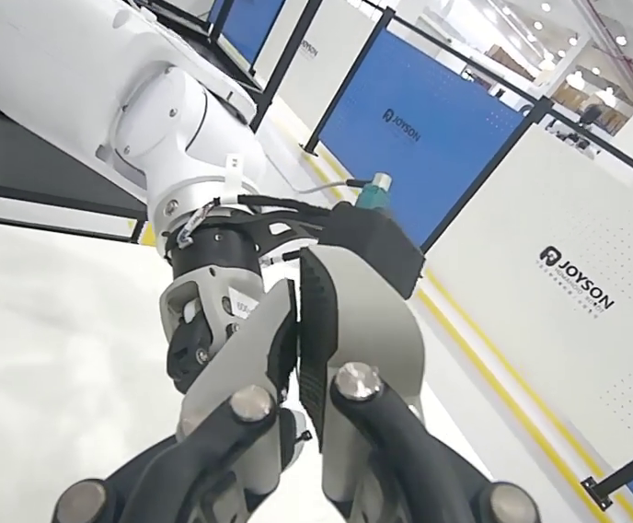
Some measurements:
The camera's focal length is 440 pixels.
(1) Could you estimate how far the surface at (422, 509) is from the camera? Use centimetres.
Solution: 6.6 centimetres
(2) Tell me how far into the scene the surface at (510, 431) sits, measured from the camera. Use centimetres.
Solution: 164.2 centimetres
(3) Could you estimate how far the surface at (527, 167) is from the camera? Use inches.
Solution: 66.1 inches
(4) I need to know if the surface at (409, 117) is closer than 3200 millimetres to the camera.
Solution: yes
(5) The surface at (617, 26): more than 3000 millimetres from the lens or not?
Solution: yes
